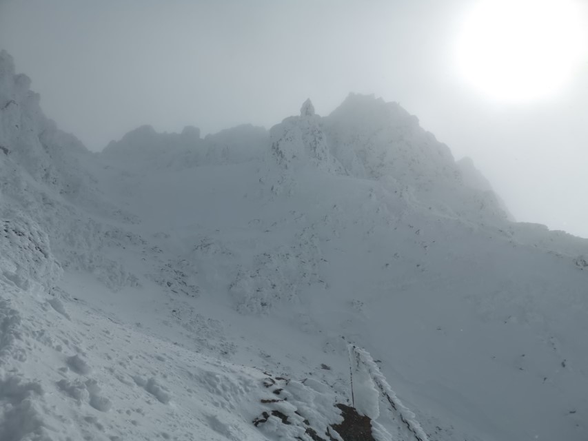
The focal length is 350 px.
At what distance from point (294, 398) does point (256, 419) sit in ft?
9.34

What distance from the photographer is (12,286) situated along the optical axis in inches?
432

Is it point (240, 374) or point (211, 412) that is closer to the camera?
point (211, 412)

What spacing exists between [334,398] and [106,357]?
988cm

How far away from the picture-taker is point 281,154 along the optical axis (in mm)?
61125

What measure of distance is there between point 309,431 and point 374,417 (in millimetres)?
3367

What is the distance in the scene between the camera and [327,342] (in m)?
34.0

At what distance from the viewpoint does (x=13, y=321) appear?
325 inches

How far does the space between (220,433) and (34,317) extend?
608 centimetres

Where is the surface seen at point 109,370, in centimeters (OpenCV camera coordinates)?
(-521, 424, 983)

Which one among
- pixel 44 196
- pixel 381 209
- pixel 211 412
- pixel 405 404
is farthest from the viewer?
pixel 381 209

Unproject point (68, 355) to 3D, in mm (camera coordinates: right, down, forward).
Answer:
(-5696, 3405, 8781)

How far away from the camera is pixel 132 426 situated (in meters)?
7.54

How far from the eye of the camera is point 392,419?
1888 centimetres

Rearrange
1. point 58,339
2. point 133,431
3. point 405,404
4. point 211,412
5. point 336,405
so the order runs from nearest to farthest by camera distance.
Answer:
point 133,431 < point 58,339 < point 211,412 < point 336,405 < point 405,404

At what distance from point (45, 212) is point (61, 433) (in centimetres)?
3783

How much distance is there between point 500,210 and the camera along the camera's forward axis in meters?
66.1

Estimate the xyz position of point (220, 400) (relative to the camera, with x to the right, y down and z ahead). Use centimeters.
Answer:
(-263, 648, 1249)

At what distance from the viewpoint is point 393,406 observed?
1317 cm

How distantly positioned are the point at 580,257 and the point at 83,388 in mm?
47661

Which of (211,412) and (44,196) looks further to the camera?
(44,196)

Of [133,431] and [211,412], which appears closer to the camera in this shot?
[133,431]

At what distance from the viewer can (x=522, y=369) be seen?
1189 inches
